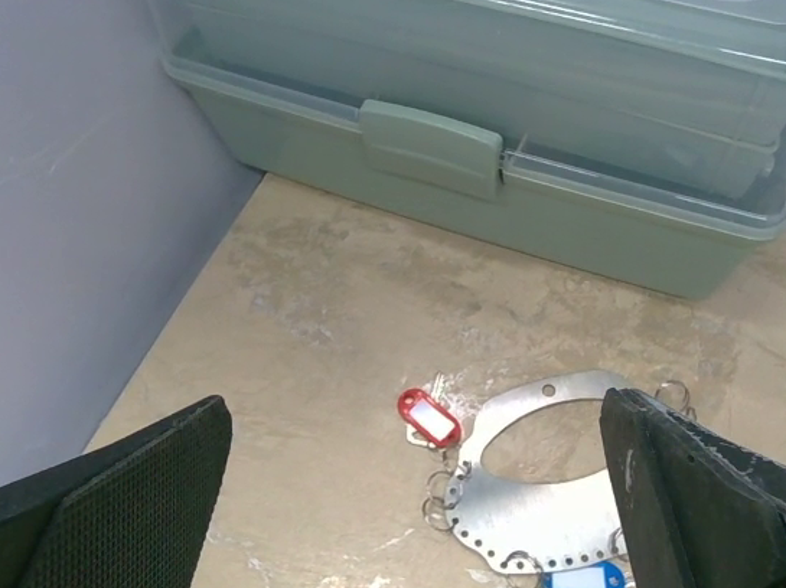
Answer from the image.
Q1. Would the blue-tagged key at (594, 584) have to move leftward in the picture to reach its centre?
A1. Yes.

Q2. Suppose the robot wants the blue-tagged key at (594, 584) to leave its view as fast as possible. Should it rotate the camera right or left?
A2. Left.

Q3. With a gradient filter shading the upper part of the frame, which of the red-tagged key at (420, 411) or the blue-tagged key at (594, 584) receives heavier shading?
A3. The red-tagged key.

Q4. If detections are sorted by top-left-origin y in ascending order, which comes first, the blue-tagged key at (594, 584) or the red-tagged key at (420, 411)?
A4. The red-tagged key.

